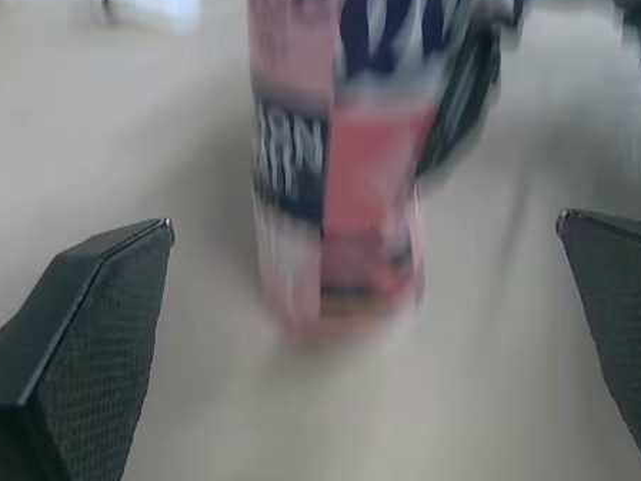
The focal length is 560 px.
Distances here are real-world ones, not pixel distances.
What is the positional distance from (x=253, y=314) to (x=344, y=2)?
0.449ft

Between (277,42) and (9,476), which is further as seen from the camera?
(277,42)

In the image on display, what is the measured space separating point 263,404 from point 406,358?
2.23 inches

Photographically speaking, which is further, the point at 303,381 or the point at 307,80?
the point at 303,381

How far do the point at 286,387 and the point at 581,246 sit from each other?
13.3 centimetres

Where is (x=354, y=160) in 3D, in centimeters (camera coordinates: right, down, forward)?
(0.9, -2.2, 15.3)

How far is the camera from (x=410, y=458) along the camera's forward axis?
0.597ft

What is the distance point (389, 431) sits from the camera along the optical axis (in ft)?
0.621

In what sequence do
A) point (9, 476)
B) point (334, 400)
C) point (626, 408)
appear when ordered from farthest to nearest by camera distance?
point (334, 400)
point (626, 408)
point (9, 476)

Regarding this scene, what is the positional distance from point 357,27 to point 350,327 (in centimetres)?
11.3

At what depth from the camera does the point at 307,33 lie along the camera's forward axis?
0.132 meters

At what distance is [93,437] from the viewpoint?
0.221 ft

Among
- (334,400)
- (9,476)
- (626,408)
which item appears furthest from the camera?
(334,400)

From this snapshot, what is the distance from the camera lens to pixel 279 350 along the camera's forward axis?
0.214 m

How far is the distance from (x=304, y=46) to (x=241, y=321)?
12.3 cm

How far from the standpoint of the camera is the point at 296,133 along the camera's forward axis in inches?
5.97

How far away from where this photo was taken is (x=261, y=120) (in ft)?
0.524

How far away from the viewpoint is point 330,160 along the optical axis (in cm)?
15.3

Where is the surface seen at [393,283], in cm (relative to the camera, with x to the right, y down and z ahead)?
(2.5, 1.5, 19.7)

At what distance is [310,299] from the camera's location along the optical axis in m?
0.196

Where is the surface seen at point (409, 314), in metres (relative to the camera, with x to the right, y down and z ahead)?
(0.035, 0.029, 0.225)

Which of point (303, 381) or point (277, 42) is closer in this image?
point (277, 42)
